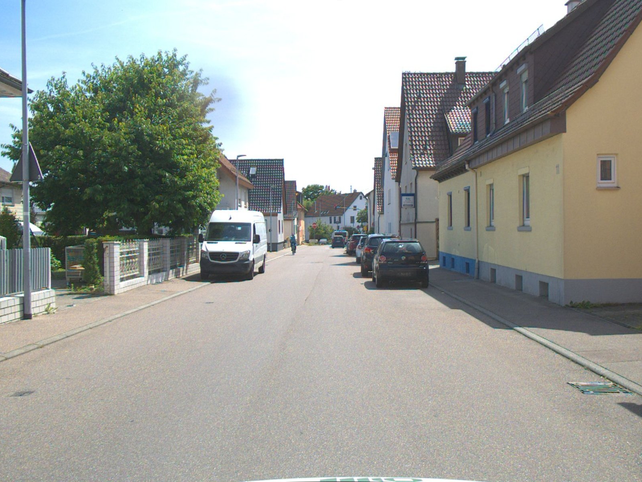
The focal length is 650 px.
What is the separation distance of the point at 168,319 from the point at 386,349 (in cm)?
565

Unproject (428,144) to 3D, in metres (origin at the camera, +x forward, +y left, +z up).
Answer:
(37.35, -6.22, 5.30)

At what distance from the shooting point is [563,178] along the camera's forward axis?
13276 mm

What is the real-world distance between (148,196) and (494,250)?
11745mm

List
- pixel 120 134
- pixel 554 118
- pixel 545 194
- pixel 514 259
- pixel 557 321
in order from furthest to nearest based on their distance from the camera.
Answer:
pixel 120 134
pixel 514 259
pixel 545 194
pixel 554 118
pixel 557 321

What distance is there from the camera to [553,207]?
13923 millimetres

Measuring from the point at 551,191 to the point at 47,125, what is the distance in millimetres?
18743

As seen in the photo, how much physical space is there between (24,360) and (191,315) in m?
4.68

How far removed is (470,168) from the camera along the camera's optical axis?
69.5 ft

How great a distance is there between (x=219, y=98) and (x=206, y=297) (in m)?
11.5

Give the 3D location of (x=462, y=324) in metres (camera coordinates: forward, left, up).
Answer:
(11.25, -2.46, -1.39)

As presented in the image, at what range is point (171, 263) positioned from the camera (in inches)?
976

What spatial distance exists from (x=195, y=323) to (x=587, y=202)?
27.0 feet

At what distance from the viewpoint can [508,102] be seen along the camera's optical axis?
19.5 meters

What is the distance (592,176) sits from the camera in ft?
43.4

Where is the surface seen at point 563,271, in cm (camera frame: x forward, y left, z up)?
(1341, -506, -60)

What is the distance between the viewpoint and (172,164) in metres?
23.0

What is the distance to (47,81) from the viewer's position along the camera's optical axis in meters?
23.4

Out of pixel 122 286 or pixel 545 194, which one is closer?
pixel 545 194

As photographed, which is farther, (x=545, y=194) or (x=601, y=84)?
(x=545, y=194)

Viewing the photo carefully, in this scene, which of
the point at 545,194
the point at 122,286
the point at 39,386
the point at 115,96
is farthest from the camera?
the point at 115,96

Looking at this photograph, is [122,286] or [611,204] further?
[122,286]

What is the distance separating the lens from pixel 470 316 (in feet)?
40.7
